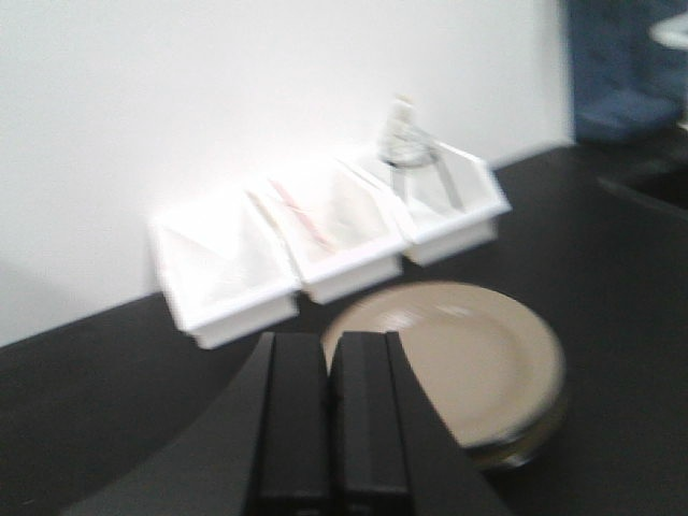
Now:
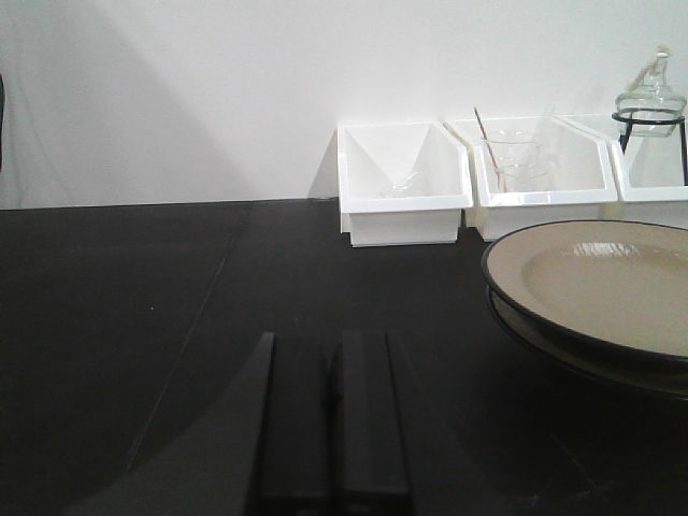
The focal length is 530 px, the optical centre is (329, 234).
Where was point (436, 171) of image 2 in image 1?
[259, 248]
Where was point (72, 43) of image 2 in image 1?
out of view
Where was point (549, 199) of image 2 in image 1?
[358, 259]
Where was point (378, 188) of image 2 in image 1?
[212, 267]
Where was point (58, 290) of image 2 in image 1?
out of view
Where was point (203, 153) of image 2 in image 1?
[19, 289]
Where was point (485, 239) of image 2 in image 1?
[317, 303]
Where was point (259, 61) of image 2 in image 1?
[51, 188]
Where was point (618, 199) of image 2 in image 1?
[409, 243]
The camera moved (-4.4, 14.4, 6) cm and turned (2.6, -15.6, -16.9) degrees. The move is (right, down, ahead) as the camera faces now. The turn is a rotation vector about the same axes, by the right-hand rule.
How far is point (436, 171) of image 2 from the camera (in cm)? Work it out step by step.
In image 1: (259, 248)
Lens distortion: small
Corrected for the turn = (259, 248) rotated by (-2.6, 15.6, 16.9) degrees = (397, 272)
Disparity in y = 272 - 171 = 101 px
Pixels from centre = 272 - 234 = 38 px
Depth = (focal length · move down - pixels from centre · move ahead) / disparity = (530 · 14.4 - 38 · 6) / 101 = (7632 - 228) / 101 = 7404 / 101 = 73.3 cm
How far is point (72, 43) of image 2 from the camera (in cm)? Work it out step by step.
In image 1: out of view, so can't triangulate
Estimated depth ≈ 77.3 cm
